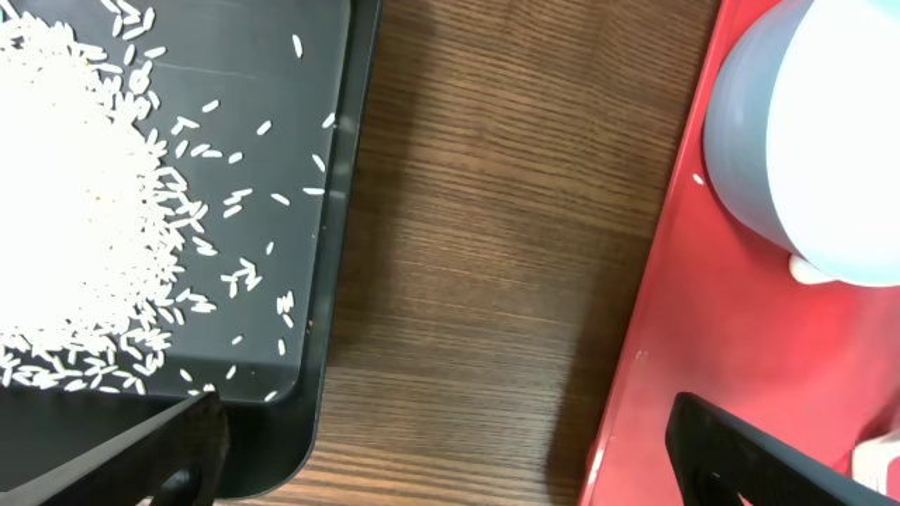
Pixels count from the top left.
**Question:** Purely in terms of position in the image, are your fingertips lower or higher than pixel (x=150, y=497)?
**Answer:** higher

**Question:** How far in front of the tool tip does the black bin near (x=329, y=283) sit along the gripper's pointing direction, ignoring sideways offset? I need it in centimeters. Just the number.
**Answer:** 6.8

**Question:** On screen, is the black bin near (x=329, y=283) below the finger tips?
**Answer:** no

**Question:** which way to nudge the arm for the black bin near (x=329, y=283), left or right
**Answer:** left

